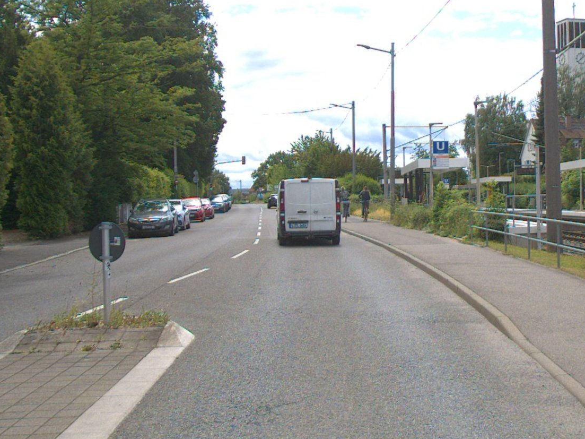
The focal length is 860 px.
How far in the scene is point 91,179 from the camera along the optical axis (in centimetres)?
3693

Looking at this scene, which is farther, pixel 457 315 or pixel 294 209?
pixel 294 209

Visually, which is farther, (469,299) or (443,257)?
(443,257)

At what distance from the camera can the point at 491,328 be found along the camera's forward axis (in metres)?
9.58

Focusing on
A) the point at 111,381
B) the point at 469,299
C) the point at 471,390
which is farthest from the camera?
the point at 469,299

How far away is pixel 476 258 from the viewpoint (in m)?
17.9

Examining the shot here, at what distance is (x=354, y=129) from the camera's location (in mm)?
74555

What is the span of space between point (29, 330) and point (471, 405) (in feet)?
19.1

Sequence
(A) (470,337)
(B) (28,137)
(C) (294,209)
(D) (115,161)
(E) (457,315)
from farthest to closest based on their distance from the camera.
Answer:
(D) (115,161) → (B) (28,137) → (C) (294,209) → (E) (457,315) → (A) (470,337)

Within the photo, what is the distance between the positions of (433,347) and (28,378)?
12.2 ft

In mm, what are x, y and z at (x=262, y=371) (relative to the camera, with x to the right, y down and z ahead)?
(-246, 1234, 7421)

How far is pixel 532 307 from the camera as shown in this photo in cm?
1042

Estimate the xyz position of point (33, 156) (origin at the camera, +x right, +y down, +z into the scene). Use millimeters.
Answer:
(-9331, -2184, 32106)

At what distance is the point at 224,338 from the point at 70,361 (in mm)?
1645

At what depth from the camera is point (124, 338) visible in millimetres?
8841

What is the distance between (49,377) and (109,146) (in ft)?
117

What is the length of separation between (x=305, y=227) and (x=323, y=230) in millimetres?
535

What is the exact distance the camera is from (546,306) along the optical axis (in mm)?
10442

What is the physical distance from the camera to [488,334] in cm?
919

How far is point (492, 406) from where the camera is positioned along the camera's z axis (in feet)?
20.3

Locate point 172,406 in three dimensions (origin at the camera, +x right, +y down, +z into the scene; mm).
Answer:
(-844, 1271, 6272)

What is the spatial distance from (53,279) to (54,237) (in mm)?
16282

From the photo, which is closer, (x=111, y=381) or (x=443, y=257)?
(x=111, y=381)
